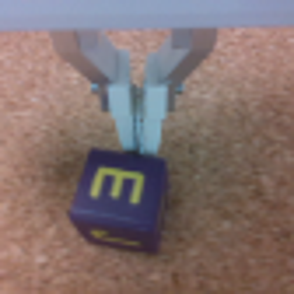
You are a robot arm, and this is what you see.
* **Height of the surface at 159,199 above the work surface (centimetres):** 3.6
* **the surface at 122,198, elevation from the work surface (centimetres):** 3.7
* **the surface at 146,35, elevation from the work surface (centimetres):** 0.0
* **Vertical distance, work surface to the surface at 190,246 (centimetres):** 0.0
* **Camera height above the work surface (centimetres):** 17.8
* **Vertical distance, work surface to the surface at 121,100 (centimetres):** 1.8
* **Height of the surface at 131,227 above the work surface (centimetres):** 3.4
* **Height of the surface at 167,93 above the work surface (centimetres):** 1.9
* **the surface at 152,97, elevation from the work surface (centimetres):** 1.9
